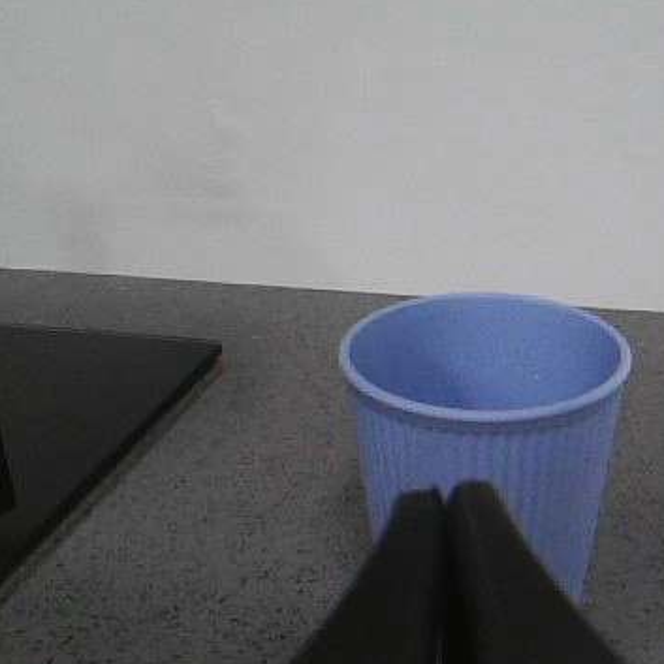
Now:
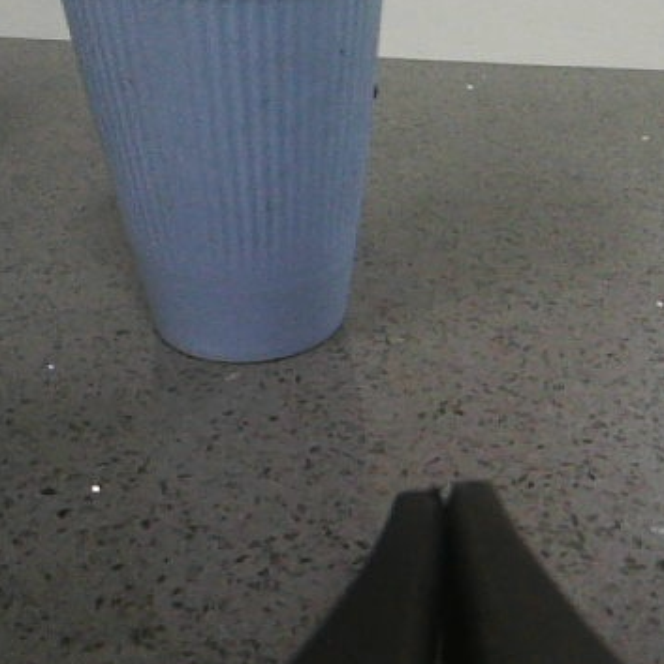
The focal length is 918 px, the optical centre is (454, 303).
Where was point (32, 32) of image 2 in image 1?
[268, 281]
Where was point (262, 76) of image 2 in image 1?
[520, 493]
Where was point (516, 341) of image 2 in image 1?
out of view
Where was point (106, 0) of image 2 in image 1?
[394, 429]
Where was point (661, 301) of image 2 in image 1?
out of view
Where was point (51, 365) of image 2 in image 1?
out of view
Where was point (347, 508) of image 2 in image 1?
out of view
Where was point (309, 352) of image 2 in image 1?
out of view
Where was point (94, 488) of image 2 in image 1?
out of view
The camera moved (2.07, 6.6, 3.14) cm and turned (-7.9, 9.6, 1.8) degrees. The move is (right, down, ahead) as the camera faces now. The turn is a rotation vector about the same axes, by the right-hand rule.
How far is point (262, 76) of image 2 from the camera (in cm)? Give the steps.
In image 1: (520, 493)
Lens distortion: small
With the camera's turn undone = (520, 493) rotated by (7.9, -9.6, -1.8) degrees = (370, 364)
Shift in y = 364 - 76 = 288 px
Pixels from centre = 364 - 303 = 61 px
Depth = (focal length * move down - pixels from centre * move ahead) / shift = (918 * 6.6 - 61 * 3.14) / 288 = (6058.8 - 191.54) / 288 = 5867.26 / 288 = 20.4 cm
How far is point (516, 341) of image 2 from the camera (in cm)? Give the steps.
In image 1: out of view, so can't triangulate
Depth ≈ 27.4 cm
